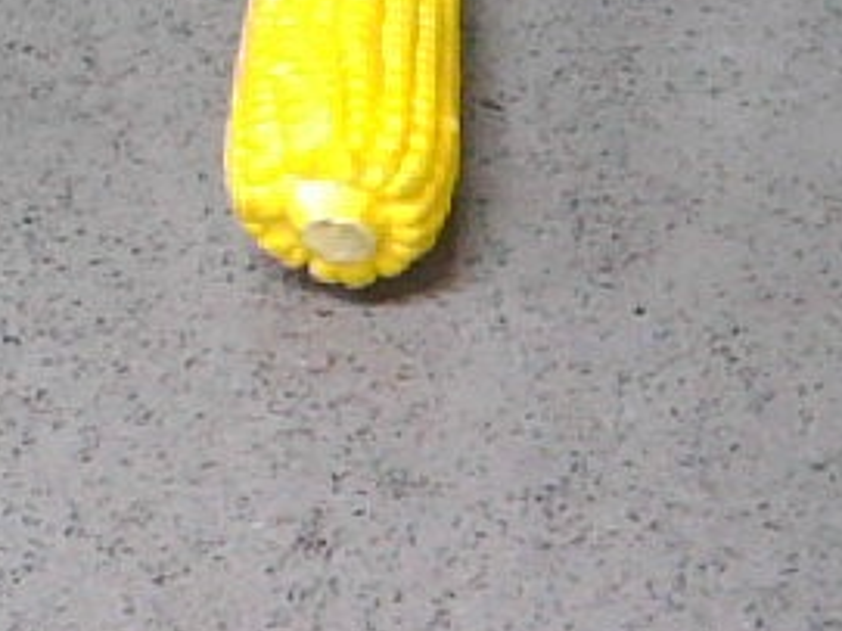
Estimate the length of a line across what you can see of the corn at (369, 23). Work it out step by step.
Physical size ≈ 4.9 cm
Opposite edges: (249, 9), (459, 35)
Size in the image = √((459 - 249)² + (35 - 9)²) = 212 px
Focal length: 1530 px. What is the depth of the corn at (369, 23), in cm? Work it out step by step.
Distance from the camera = focal length · physical size / size in the image = 1530 · 4.9 / 212 = 35.4 cm
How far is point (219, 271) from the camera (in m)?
0.357
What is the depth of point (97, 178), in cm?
37.8
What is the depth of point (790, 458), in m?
0.317
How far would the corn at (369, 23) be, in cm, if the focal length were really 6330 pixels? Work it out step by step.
Distance from the camera = focal length · physical size / size in the image = 6330 · 4.9 / 212 = 146.3 cm
